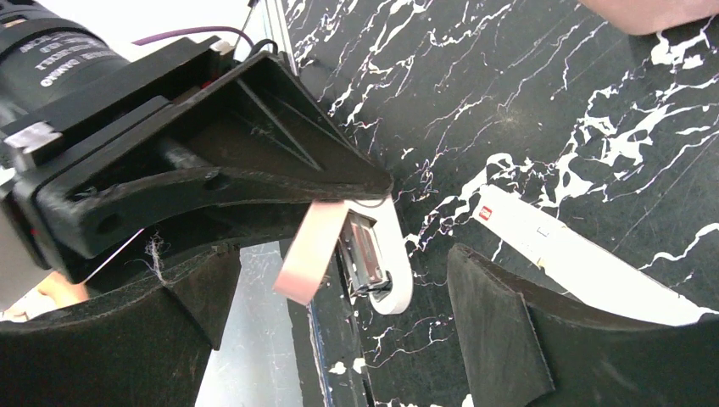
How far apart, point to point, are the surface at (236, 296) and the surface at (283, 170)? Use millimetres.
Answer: 558 mm.
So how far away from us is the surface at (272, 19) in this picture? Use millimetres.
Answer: 638 mm.
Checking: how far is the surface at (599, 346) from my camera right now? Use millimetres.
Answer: 55 mm.
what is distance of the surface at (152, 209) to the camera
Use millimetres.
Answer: 110 mm.
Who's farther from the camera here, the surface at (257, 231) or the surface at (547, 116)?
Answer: The surface at (547, 116).
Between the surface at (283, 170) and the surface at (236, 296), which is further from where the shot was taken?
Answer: The surface at (236, 296).
